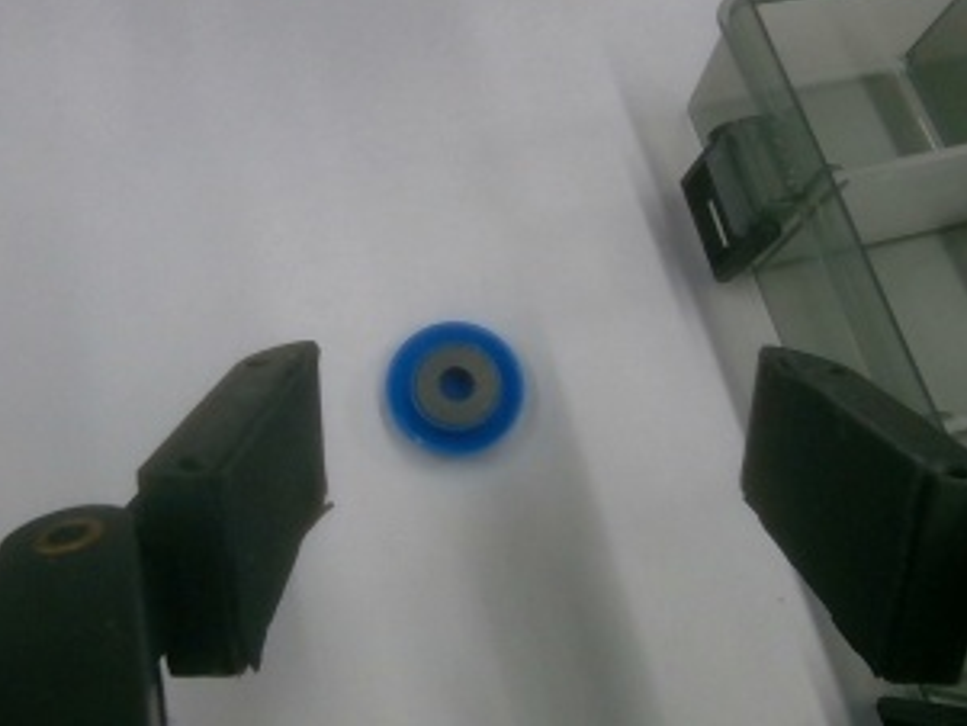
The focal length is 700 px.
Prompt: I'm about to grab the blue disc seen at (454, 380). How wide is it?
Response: ~28 mm

